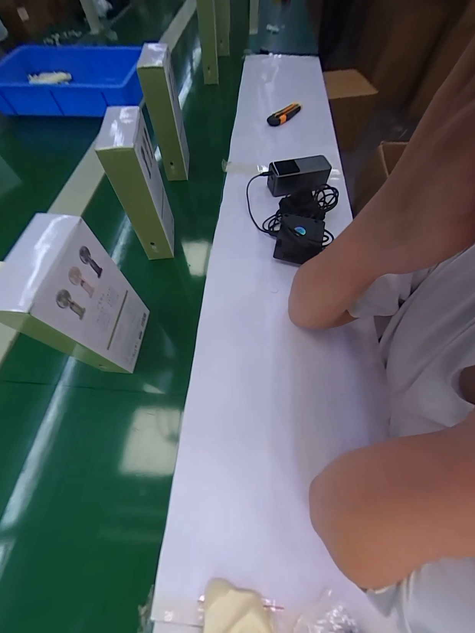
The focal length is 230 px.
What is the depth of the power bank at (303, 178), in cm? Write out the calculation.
Edges: (267, 180), (330, 171)
Real size: about 14.2 cm
Size in pixels = sqrt((330 - 267)^2 + (180 - 171)^2) = 64 px
Distance = focal length * real size / size in pixels = 230 * 14.2 / 64 = 51.0 cm
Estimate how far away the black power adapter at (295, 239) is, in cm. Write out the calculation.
Edges: (305, 217), (295, 264)
Real size: about 8.7 cm
Size in pixels = sqrt((305 - 295)^2 + (264 - 217)^2) = 48 px
Distance = focal length * real size / size in pixels = 230 * 8.7 / 48 = 41.7 cm
